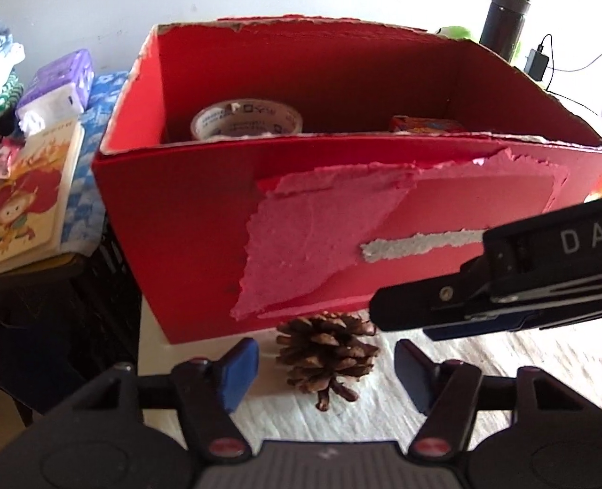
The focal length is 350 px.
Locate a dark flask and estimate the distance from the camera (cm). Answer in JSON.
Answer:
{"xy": [506, 23], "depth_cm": 36.2}

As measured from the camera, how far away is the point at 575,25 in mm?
574

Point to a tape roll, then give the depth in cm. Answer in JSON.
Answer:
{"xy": [245, 121], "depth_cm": 29.0}

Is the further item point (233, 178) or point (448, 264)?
point (448, 264)

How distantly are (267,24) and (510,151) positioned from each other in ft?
0.673

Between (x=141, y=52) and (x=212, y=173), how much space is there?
4.77 inches

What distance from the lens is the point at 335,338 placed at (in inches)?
5.88

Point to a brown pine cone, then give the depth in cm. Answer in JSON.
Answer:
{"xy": [328, 354], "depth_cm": 15.1}

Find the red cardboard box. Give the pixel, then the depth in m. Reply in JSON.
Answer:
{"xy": [189, 210], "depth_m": 0.123}

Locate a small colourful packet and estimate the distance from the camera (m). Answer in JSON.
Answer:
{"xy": [423, 124], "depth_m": 0.304}

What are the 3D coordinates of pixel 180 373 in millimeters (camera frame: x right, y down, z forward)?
(-35, 36, 91)

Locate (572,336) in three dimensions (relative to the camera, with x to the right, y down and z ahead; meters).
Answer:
(0.215, 0.072, 0.211)

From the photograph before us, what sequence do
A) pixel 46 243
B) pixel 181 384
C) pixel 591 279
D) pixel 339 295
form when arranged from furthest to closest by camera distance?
pixel 46 243, pixel 339 295, pixel 181 384, pixel 591 279

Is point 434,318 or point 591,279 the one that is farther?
point 434,318

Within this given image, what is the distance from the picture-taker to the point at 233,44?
9.57 inches

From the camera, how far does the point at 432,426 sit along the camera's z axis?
6.4 centimetres

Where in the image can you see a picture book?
[15,210]

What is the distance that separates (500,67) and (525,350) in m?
0.243

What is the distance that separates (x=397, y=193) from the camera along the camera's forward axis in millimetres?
142

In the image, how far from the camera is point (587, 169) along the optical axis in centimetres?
16.6

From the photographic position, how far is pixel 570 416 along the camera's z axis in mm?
54

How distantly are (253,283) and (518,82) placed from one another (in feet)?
0.881

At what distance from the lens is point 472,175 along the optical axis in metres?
0.144
